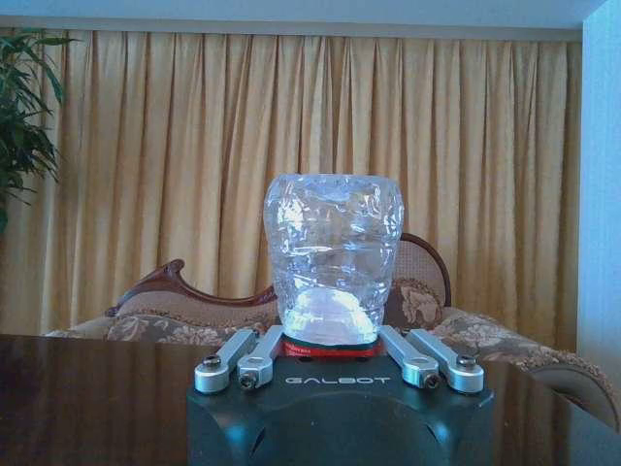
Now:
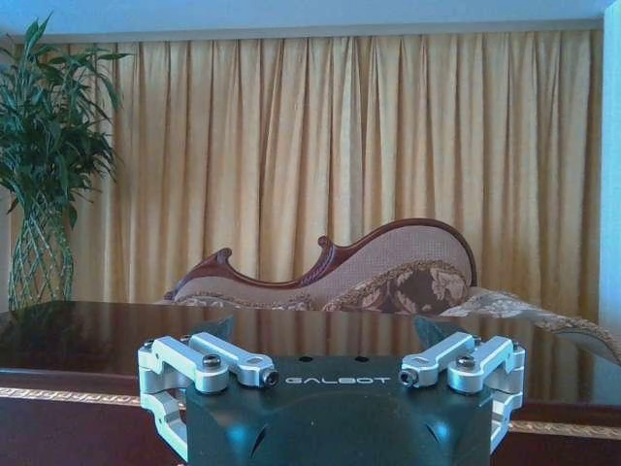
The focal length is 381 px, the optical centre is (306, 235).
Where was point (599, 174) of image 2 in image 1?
[575, 190]
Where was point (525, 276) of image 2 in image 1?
[501, 295]
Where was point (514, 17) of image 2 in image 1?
[493, 24]
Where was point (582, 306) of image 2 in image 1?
[559, 327]
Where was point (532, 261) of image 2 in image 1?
[508, 279]
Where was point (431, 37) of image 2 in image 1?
[407, 41]
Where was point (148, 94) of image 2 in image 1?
[102, 88]
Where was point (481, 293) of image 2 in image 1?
[456, 315]
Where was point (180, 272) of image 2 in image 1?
[130, 284]
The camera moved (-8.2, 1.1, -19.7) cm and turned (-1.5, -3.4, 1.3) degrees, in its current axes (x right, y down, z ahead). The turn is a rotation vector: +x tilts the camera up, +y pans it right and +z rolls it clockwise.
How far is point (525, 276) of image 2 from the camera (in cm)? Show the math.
Same point in image 1: (501, 295)
Lens distortion: small
Without the rotation = (501, 295) rotated by (1.5, 3.4, -1.3) degrees = (531, 282)
Shift in x = 531 - 525 = 6 px, too small to triangulate
Estimated depth: about 249.9 cm
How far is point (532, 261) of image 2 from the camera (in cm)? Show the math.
Same point in image 1: (508, 279)
Lens distortion: small
Without the rotation = (508, 279) rotated by (1.5, 3.4, -1.3) degrees = (538, 265)
Shift in x = 538 - 532 = 6 px, too small to triangulate
Estimated depth: about 248.4 cm
